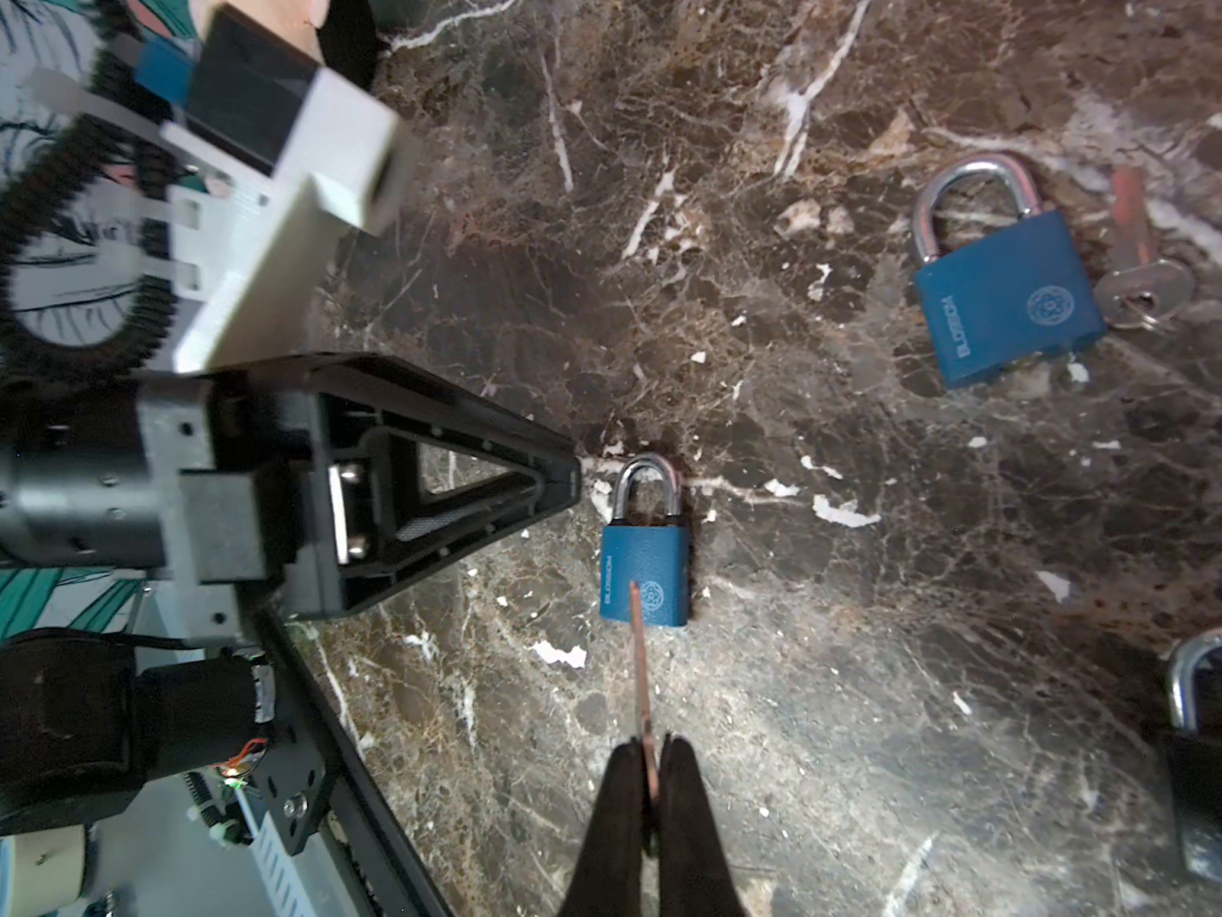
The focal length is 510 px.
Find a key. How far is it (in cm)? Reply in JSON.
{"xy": [1147, 288], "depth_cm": 13.3}
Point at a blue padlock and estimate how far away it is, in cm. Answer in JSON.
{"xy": [1010, 303], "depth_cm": 13.9}
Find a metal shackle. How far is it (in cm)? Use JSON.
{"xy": [994, 163], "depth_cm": 14.9}
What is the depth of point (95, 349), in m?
0.144
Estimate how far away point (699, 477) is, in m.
0.201
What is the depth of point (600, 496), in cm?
22.6
